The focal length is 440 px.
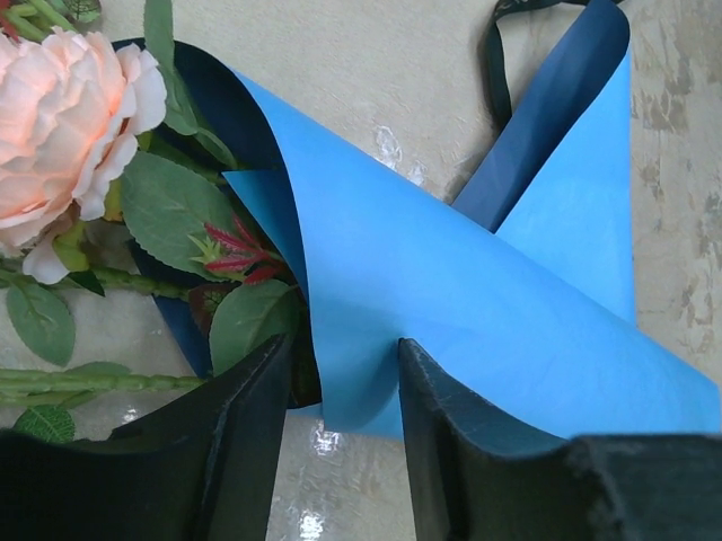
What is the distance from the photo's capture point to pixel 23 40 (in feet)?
0.367

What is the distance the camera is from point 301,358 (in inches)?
6.33

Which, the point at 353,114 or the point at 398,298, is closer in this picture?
the point at 398,298

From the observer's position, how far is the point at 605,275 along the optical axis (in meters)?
0.268

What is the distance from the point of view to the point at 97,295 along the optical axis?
17.0 cm

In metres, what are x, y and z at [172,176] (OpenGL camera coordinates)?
(-0.063, 0.031, -0.140)

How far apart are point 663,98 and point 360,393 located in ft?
1.156

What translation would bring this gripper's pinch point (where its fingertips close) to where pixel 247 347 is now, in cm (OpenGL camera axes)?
(-3.3, 0.0, -0.1)

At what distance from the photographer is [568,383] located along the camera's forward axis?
19.3 centimetres

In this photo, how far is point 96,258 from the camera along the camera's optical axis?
0.558 feet

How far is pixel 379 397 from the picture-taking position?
0.498 feet

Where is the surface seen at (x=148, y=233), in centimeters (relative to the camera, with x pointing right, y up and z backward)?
(-6.8, 1.2, -13.4)

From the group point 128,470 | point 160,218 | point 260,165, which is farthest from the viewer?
point 260,165

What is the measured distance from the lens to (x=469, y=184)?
239 millimetres

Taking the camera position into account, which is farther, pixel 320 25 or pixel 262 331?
pixel 320 25

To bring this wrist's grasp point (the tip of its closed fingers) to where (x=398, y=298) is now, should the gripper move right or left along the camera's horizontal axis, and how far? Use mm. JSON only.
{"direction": "right", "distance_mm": 18}

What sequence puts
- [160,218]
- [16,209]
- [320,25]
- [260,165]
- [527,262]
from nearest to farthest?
[16,209] < [160,218] < [260,165] < [527,262] < [320,25]

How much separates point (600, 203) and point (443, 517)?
0.248 m

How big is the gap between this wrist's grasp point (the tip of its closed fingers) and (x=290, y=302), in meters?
0.026

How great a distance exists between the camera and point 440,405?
8.7 centimetres

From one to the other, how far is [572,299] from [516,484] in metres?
0.189

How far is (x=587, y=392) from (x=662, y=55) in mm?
303

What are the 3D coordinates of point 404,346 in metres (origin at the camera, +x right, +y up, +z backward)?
(0.011, -0.022, -0.132)

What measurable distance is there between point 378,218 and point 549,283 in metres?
0.106

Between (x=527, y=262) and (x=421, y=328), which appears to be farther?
(x=527, y=262)

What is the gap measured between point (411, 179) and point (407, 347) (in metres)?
0.129

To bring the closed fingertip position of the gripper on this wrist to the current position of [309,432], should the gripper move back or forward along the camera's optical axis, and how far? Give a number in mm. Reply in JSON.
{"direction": "forward", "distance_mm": 50}
